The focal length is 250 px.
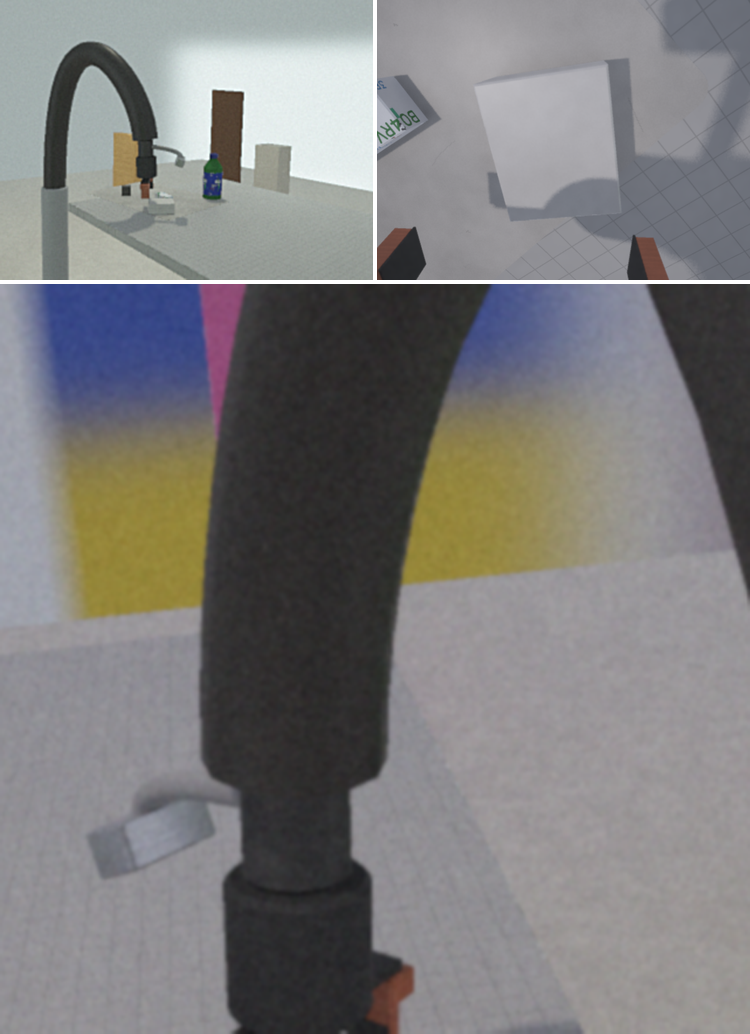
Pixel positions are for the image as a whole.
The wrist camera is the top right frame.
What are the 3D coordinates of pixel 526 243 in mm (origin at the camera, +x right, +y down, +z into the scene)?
(-26, 74, 182)

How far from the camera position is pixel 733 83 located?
0.133 meters

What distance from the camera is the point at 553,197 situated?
130 mm

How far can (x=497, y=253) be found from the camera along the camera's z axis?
7.37 inches

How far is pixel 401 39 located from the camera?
0.139 m

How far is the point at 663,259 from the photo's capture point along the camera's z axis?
177 mm

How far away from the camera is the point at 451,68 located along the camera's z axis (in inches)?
5.61

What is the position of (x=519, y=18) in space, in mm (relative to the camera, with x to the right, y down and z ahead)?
(-23, -62, 130)

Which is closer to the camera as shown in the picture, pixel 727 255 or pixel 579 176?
pixel 579 176

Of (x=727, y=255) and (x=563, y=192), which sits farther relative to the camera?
(x=727, y=255)

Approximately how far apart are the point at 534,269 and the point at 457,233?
0.063 meters

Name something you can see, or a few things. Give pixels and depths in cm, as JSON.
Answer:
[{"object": "block", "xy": [553, 140], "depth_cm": 11.9}]

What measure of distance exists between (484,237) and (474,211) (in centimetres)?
2.3

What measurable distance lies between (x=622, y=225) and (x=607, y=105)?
95 mm

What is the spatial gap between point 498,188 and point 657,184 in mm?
102

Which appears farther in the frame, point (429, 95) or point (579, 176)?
point (429, 95)

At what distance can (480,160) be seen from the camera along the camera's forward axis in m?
0.161

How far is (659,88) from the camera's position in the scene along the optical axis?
13.6cm
